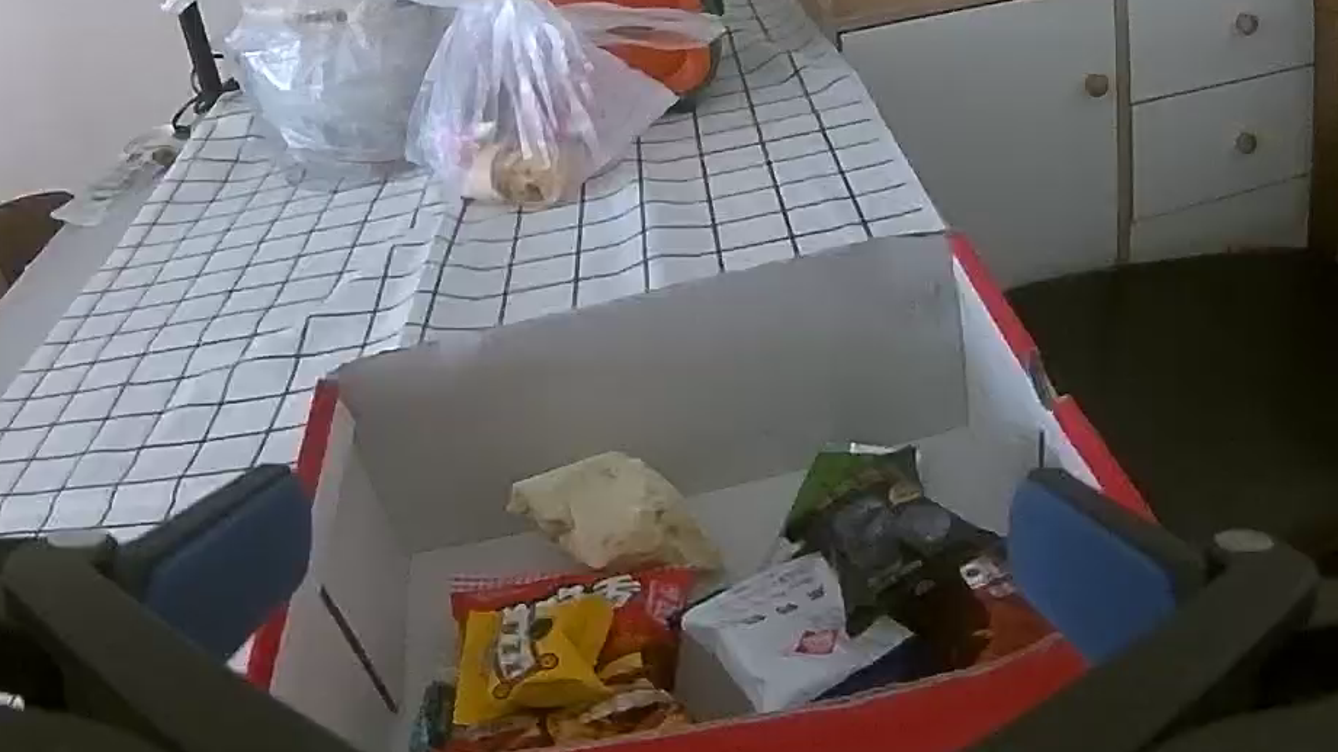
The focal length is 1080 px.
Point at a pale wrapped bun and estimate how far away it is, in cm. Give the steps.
Pixel: (607, 501)
Edge pixels: (509, 512), (690, 512)
Span in pixels = 690 − 509 = 181 px
Real span ≈ 7.4 cm
Depth = focal length × real span ÷ span in pixels = 1080 × 7.4 ÷ 181 = 44.2 cm
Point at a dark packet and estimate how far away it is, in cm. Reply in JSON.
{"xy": [895, 537], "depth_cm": 32.2}
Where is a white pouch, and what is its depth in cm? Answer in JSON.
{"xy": [785, 629], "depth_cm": 32.9}
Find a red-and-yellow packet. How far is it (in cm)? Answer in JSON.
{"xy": [564, 636], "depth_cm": 33.9}
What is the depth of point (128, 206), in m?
0.982
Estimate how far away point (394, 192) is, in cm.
86.6
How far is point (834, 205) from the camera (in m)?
0.698
